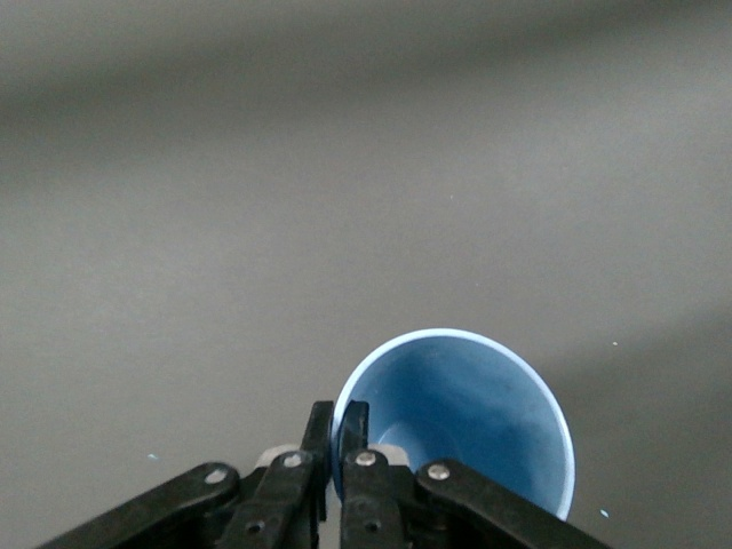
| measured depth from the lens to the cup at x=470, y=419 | 19.5 centimetres |
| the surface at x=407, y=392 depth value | 20.2 centimetres |
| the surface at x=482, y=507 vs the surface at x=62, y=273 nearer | the surface at x=482, y=507 |
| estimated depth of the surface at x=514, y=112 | 44.0 centimetres |
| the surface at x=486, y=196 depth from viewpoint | 43.0 centimetres |
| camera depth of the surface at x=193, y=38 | 43.7 centimetres |
